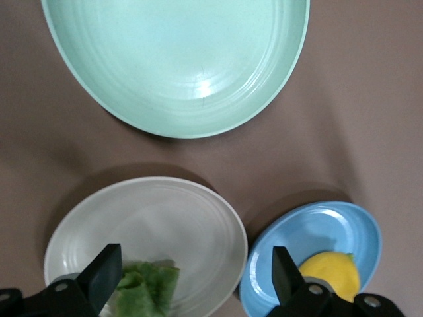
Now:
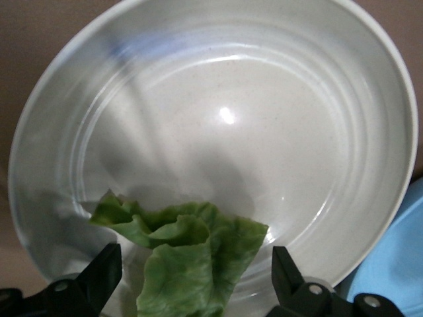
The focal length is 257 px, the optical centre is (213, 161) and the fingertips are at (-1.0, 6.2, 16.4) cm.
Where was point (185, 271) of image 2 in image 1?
[135, 301]
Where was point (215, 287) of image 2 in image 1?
[156, 306]
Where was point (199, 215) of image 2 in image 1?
[140, 270]
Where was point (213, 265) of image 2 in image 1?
[153, 295]
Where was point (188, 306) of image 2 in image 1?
out of view
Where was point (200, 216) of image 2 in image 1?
[140, 271]
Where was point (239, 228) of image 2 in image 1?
[164, 273]
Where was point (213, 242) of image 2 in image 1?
[152, 282]
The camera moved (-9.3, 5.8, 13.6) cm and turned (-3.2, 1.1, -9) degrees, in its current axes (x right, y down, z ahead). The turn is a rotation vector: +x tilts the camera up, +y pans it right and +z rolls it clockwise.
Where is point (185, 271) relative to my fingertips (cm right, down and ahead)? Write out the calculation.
Match in image 1: (135, 301)
Lens distortion: small
Corrected for the turn = (135, 301) rotated by (3.2, -1.1, 9) degrees = (112, 270)
Parallax in x = 112 - 185 = -73 px
Pixels from centre = 112 - 213 = -101 px
Depth = (focal length * move right - pixels from centre * move ahead) / parallax = (257 * (-9.3) - (-101) * 13.6) / (-73) = (-2390.1 - (-1373.6)) / (-73) = -1016.5 / (-73) = 13.9 cm
Right of the camera = (x - centre x) * depth / focal length = (185 - 213) * 13.9 / 257 = -1.5 cm
Down from the camera = (y - centre y) * depth / focal length = (271 - 161) * 13.9 / 257 = 5.9 cm
Offset = (right, down, depth) - fingertips = (-1.5, 5.9, 13.9) - (-1.0, 6.2, 16.4) = (-0.5, -0.3, -2.5) cm
Between the fingers? yes
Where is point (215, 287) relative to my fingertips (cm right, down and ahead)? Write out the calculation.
Match in image 1: (156, 306)
Lens distortion: small
Corrected for the turn = (156, 306) rotated by (3.2, -1.1, 9) degrees = (132, 278)
Parallax in x = 132 - 215 = -83 px
Pixels from centre = 132 - 213 = -81 px
Depth = (focal length * move right - pixels from centre * move ahead) / parallax = (257 * (-9.3) - (-81) * 13.6) / (-83) = (-2390.1 - (-1101.6)) / (-83) = -1288.5 / (-83) = 15.5 cm
Right of the camera = (x - centre x) * depth / focal length = (215 - 213) * 15.5 / 257 = 0.1 cm
Down from the camera = (y - centre y) * depth / focal length = (287 - 161) * 15.5 / 257 = 7.6 cm
Offset = (right, down, depth) - fingertips = (0.1, 7.6, 15.5) - (-1.0, 6.2, 16.4) = (1.1, 1.4, -0.9) cm
Between the fingers? maybe
